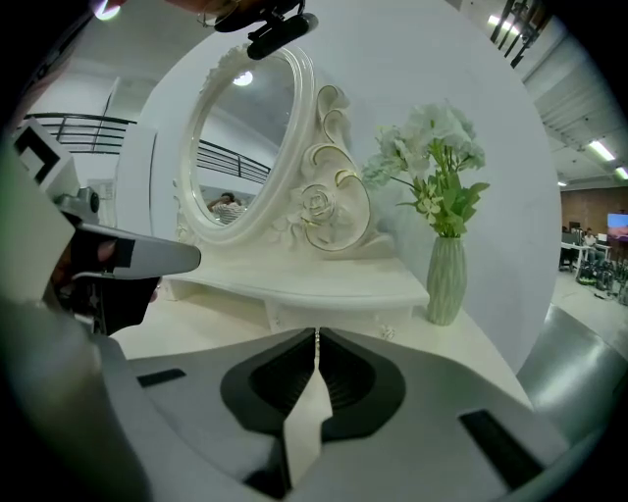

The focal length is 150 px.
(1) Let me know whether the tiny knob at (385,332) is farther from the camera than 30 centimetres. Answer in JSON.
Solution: {"value": false}
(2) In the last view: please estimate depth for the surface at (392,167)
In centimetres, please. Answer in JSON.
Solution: {"value_cm": 13.1}
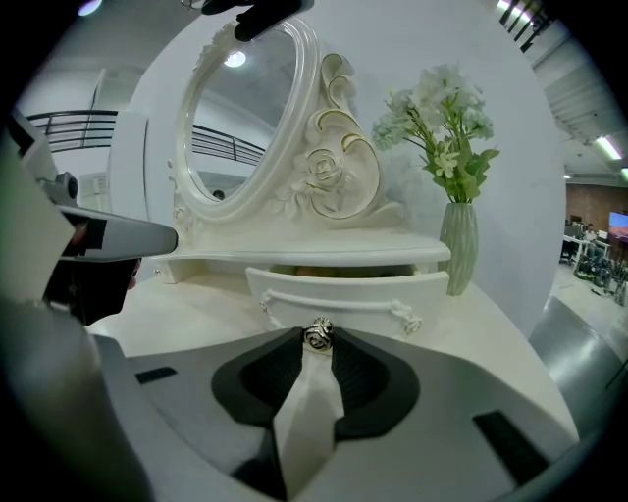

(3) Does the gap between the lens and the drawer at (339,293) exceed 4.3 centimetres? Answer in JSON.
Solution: {"value": true}
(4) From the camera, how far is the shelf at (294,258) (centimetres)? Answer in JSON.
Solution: {"value_cm": 12.3}
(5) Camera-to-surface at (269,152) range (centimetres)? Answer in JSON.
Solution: {"value_cm": 22.8}
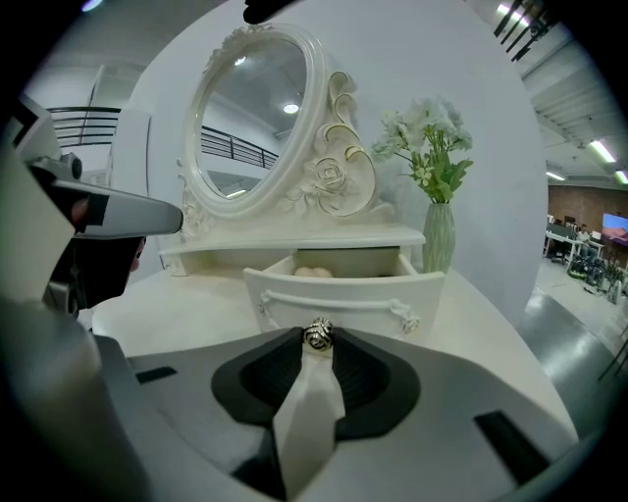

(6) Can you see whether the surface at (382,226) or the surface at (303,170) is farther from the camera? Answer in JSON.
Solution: {"value": "surface at (303,170)"}
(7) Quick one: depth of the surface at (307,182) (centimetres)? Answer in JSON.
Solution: {"value_cm": 28.8}
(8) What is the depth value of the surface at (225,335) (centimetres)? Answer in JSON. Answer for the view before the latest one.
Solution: {"value_cm": 16.0}
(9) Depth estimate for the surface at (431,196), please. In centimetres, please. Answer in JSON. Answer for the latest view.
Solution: {"value_cm": 18.1}
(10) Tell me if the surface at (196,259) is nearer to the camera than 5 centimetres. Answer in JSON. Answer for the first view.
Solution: {"value": false}
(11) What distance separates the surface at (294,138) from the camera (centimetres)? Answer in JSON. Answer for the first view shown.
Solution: {"value_cm": 22.5}
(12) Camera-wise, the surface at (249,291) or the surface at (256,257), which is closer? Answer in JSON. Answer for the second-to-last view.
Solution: {"value": "surface at (256,257)"}
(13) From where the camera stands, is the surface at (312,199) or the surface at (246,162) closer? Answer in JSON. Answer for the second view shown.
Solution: {"value": "surface at (312,199)"}
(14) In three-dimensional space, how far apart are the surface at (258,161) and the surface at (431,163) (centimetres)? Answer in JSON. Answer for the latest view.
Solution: {"value_cm": 523.2}
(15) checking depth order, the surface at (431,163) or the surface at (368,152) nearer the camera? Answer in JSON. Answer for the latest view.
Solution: {"value": "surface at (431,163)"}
